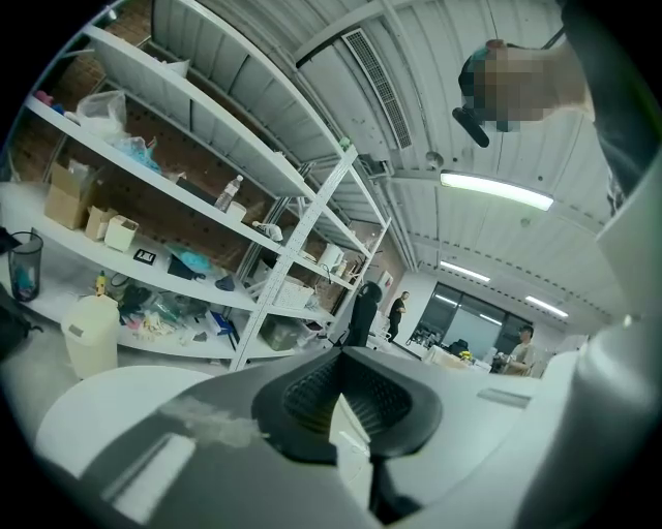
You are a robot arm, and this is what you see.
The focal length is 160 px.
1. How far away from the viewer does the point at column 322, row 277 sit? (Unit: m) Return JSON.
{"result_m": 2.26}
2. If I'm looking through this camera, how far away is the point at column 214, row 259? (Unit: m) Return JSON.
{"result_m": 1.19}
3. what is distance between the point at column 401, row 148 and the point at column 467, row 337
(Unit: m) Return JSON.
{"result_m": 5.21}
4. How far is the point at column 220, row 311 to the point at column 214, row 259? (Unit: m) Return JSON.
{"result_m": 0.49}
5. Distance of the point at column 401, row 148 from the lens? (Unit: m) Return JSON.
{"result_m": 1.36}
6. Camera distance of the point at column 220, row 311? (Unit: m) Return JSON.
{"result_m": 1.24}
